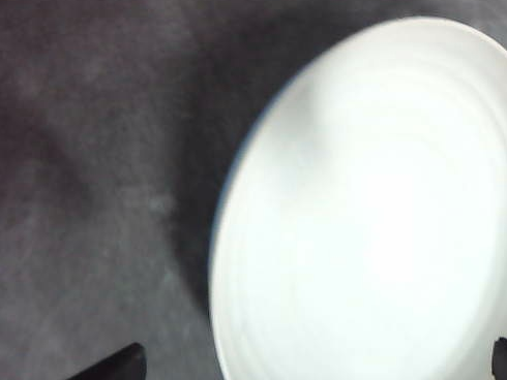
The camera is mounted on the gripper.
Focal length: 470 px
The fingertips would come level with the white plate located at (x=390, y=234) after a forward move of 0.11 meters.
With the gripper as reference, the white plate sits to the right.
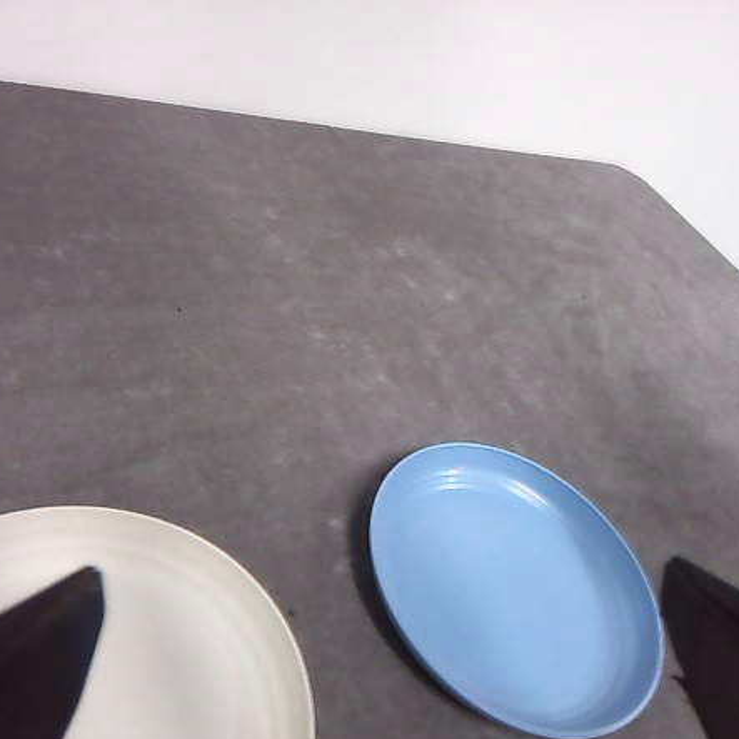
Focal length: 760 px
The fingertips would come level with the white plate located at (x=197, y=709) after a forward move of 0.18 meters.
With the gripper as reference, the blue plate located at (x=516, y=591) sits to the right.
